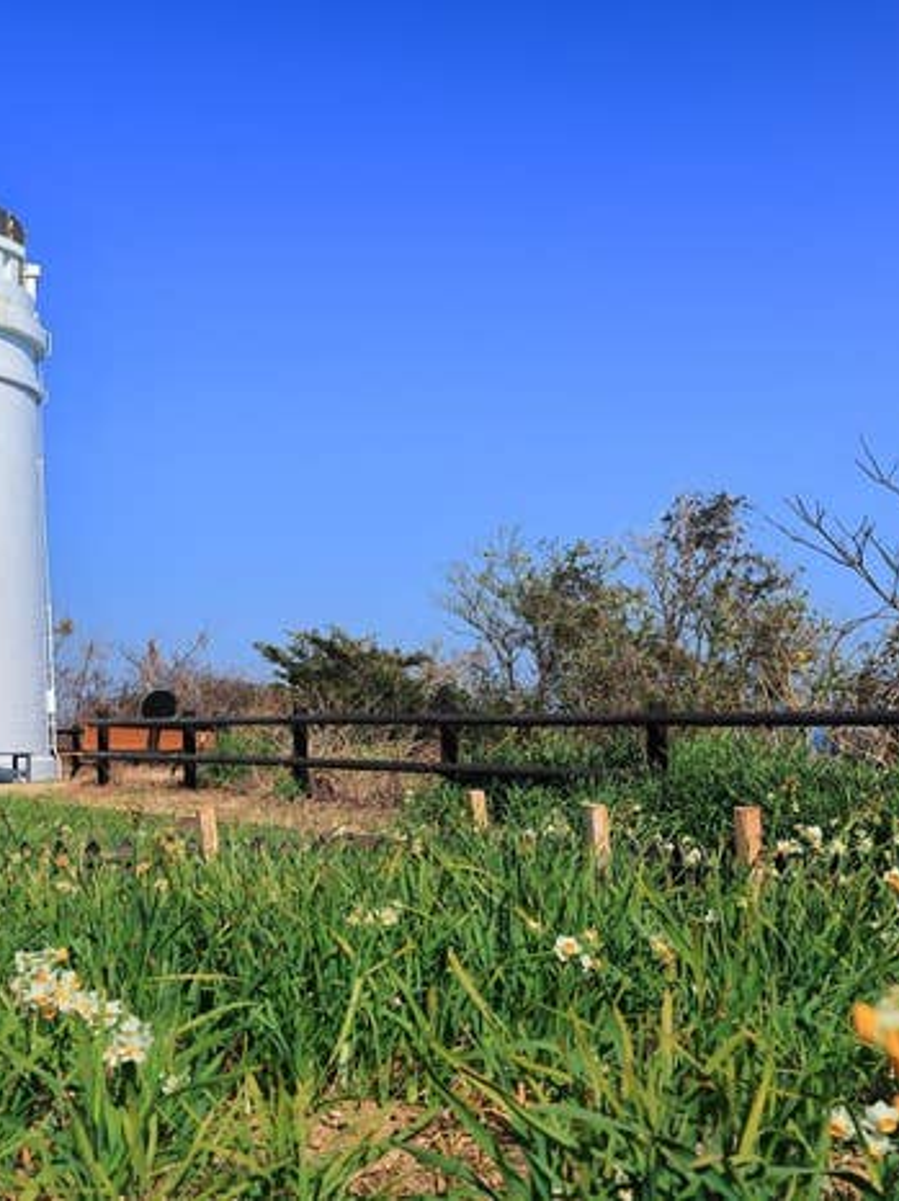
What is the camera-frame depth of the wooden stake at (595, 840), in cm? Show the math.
Edges: (595, 802), (601, 871)
Physical span across the view ≈ 25.1 cm
Span in the image = √((601 - 595)² + (871 - 802)²) = 69 px
Focal length ≈ 1720 px
Distance from the camera = focal length × physical span / span in the image = 1720 × 25.1 / 69 = 625.7 cm
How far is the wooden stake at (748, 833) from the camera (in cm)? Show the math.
Edges: (747, 804), (751, 870)
Physical span across the view ≈ 22.9 cm
Span in the image = √((751 - 747)² + (870 - 804)²) = 66 px
Distance from the camera = focal length × physical span / span in the image = 1720 × 22.9 / 66 = 596.8 cm
